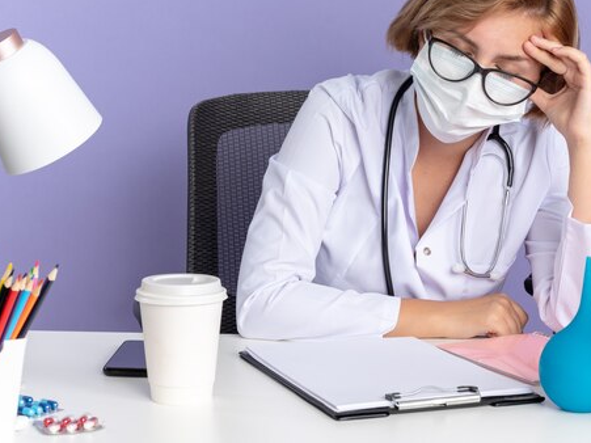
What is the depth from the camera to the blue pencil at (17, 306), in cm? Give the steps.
Opposite edges: (29, 277), (4, 341)
Physical size across the line of sight ≈ 6.4 cm
Size in pixels = sqrt((29 - 4)^2 + (341 - 277)^2) = 69 px
Focal length ≈ 1030 px
Depth = focal length * physical size / size in pixels = 1030 * 6.4 / 69 = 95.5 cm
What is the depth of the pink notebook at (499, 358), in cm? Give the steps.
Opposite edges: (436, 342), (538, 366)
Physical size across the line of sight ≈ 13.7 cm
Size in pixels = sqrt((538 - 436)^2 + (366 - 342)^2) = 105 px
Depth = focal length * physical size / size in pixels = 1030 * 13.7 / 105 = 134.4 cm
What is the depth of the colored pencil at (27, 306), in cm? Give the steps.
Opposite edges: (43, 278), (9, 340)
Physical size across the line of sight ≈ 6.7 cm
Size in pixels = sqrt((43 - 9)^2 + (340 - 278)^2) = 71 px
Depth = focal length * physical size / size in pixels = 1030 * 6.7 / 71 = 97.2 cm
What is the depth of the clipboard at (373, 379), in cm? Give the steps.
Opposite edges: (240, 352), (544, 398)
Physical size across the line of sight ≈ 36.1 cm
Size in pixels = sqrt((544 - 240)^2 + (398 - 352)^2) = 307 px
Depth = focal length * physical size / size in pixels = 1030 * 36.1 / 307 = 121.1 cm
